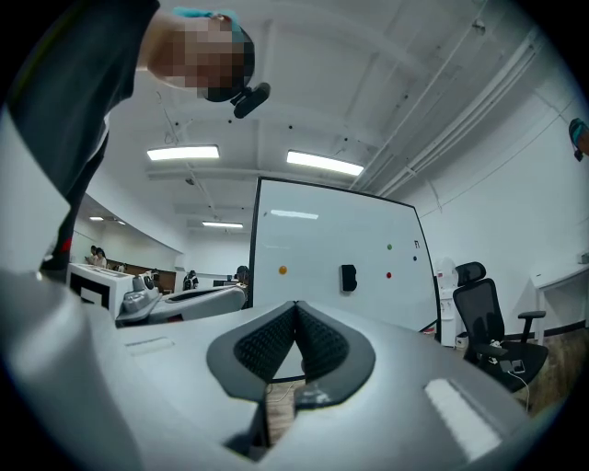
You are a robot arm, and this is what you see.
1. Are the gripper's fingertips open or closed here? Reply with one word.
Closed
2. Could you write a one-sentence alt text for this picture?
A fisheye view past a gripper's dark textured fingers toward a whiteboard in a white-walled office, with a black office chair to the right.
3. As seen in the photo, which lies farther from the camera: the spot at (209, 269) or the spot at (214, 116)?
The spot at (209, 269) is more distant.
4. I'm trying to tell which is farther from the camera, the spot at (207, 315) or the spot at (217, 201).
The spot at (217, 201), by depth.
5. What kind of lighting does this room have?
Bright white ceiling lights
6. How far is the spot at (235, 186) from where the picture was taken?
Close to 3.61 m.
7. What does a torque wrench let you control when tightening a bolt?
How much turning force is applied
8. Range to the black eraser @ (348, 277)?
0.56 m from the camera.
